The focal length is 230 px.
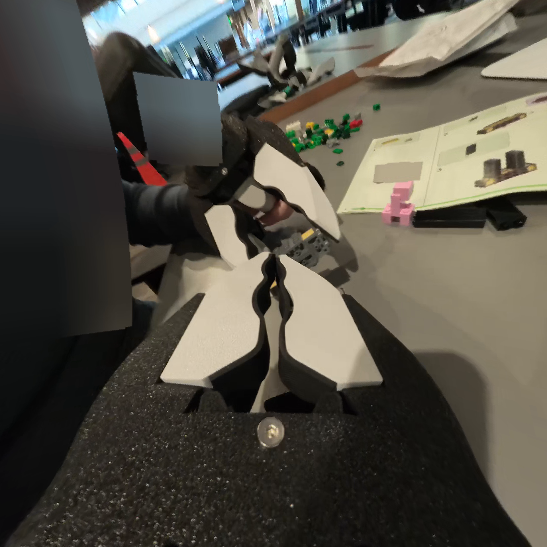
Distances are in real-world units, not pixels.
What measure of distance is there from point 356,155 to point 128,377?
37.5 centimetres

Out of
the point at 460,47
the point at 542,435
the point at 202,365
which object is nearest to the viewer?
the point at 202,365

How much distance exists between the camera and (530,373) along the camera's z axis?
119mm

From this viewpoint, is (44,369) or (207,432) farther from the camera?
(44,369)

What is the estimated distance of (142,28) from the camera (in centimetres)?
417.8

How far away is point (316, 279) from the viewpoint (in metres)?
0.104

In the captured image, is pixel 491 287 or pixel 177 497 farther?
pixel 491 287

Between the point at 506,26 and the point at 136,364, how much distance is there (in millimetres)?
708

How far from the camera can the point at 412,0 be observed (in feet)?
8.194

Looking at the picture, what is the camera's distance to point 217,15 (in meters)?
4.256

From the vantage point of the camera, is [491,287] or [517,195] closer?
[491,287]

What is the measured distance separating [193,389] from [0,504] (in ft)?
0.795

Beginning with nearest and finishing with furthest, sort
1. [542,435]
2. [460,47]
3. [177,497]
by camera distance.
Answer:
[177,497] → [542,435] → [460,47]

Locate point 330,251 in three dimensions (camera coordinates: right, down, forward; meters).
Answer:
(0.057, -0.022, 0.230)

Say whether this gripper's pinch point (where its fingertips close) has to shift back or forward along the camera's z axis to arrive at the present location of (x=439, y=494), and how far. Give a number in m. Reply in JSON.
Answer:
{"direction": "back", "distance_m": 0.102}

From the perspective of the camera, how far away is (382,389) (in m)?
0.062

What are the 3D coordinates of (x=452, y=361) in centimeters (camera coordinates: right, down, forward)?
(10.5, 5.2, 13.5)

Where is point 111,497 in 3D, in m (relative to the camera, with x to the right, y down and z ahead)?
(-0.029, 0.040, 0.041)

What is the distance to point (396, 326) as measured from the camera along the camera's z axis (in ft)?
0.523

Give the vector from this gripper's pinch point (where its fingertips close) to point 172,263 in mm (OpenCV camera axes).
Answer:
(-145, -5, 186)

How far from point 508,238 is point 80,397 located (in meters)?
0.378

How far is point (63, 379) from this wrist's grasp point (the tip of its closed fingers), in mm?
219

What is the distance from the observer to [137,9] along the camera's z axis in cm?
405.8

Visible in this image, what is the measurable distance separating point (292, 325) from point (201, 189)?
0.161 meters

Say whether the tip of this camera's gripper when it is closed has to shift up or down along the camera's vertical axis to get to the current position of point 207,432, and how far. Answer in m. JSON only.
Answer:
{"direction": "down", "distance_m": 0.044}

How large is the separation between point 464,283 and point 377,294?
0.057 m

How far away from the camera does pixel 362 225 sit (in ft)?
0.776
